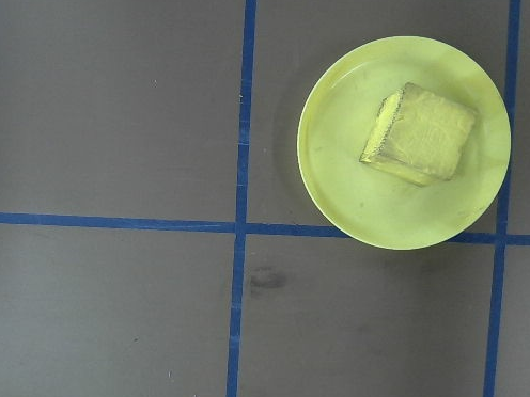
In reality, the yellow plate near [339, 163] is 0.185 m wide.
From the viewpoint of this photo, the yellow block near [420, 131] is 0.383 m away.
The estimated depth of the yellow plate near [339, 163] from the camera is 0.448 m.
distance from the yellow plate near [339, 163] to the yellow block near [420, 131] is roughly 0.080 m
